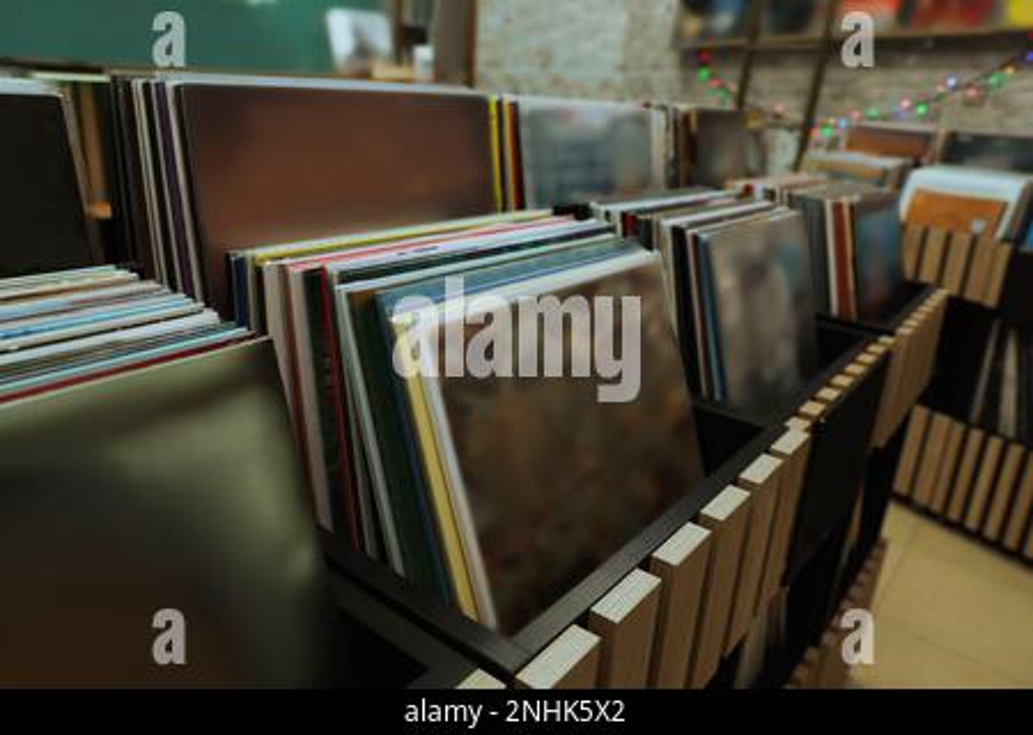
(1) how far the wooden slat at (719, 579) from the vinyl record sleeve at (568, 437)
A) 10.6 cm B) 18.7 cm
Solution: B
